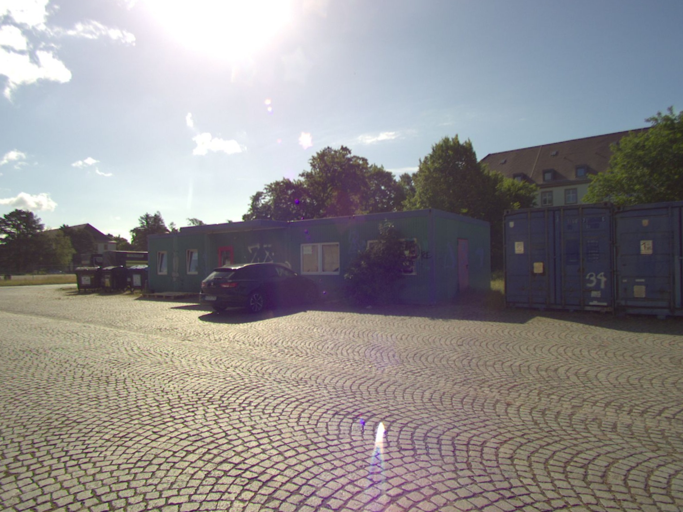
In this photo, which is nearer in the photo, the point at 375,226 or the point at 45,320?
the point at 45,320

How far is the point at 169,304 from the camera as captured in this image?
15979mm

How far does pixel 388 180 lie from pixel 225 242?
5831cm

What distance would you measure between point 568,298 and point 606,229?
6.06 ft

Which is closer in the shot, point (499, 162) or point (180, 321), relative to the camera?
point (180, 321)

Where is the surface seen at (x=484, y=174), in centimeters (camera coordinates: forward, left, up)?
(4138, -1277, 719)

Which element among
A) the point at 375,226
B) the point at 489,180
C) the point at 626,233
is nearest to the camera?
the point at 626,233

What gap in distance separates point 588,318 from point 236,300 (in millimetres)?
8607

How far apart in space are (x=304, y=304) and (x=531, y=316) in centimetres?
683

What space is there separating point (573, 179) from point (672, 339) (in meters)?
62.0

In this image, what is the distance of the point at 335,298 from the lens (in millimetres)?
15114

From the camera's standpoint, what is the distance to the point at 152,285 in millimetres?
22661

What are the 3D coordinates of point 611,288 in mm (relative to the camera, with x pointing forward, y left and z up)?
(11183, -6426, -768)

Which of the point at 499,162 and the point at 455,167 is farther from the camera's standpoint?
the point at 499,162

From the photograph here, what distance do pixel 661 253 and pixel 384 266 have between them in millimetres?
6873

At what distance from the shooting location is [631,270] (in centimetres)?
1090

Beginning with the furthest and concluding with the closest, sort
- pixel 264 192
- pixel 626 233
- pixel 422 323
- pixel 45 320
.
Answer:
pixel 264 192 > pixel 45 320 > pixel 626 233 > pixel 422 323

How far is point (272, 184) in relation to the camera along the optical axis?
43.8 meters

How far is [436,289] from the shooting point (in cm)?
1419

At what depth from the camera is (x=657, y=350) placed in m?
6.81

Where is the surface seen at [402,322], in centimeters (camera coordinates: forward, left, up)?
(1009, -135, -144)

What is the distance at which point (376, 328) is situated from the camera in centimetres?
946

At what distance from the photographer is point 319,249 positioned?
54.8ft
